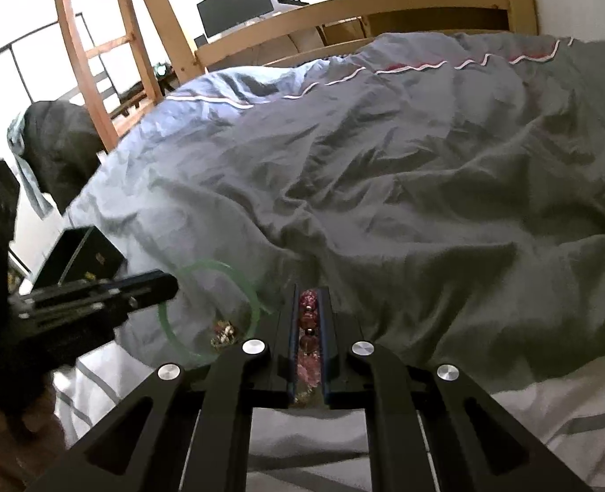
Question: Guess how far the point at (419, 48) is from the lens. A rough figure will do.
Answer: About 378mm from the camera.

Question: I'd like to know the distance between the point at (301, 34) and the point at (129, 295). A rough figure will do.
Answer: About 1995mm.

Question: Of the point at (129, 295) and the point at (401, 70), which one is farther from the camera?
Answer: The point at (401, 70) is deeper.

Question: Given 340mm, is the point at (199, 61) nearer the camera than that? (Y/N)
Answer: N.

Question: If I'm looking through this camera, how far away is the point at (301, 34)? A rough figure will do.
Answer: That's 1474mm.

Question: Which has the larger distance to the camera, the point at (446, 245) or the point at (344, 23)?
Answer: The point at (344, 23) is the farther one.

